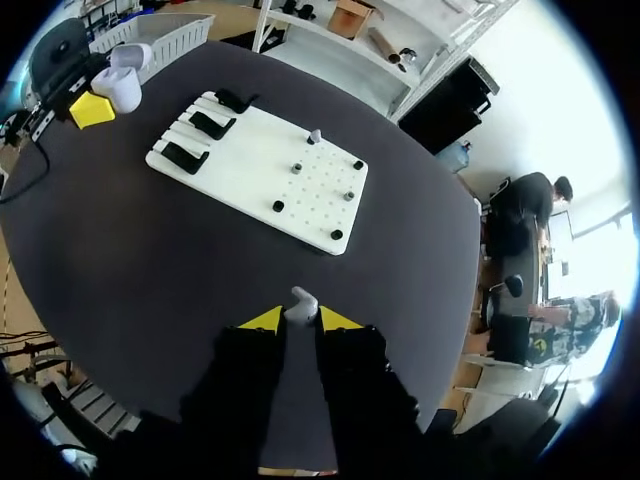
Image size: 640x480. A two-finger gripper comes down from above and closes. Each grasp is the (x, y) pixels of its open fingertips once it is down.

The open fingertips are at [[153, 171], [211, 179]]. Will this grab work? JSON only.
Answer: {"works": false, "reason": "slips"}

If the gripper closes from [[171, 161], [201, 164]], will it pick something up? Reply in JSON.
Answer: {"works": false, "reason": "too_narrow"}

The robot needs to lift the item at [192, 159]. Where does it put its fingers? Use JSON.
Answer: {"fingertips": [[176, 177], [195, 150]]}

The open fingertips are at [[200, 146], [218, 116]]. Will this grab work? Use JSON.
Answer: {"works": true}

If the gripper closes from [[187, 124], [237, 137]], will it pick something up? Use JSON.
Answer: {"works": true}

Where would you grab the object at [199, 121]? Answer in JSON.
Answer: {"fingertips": [[202, 140], [219, 120]]}

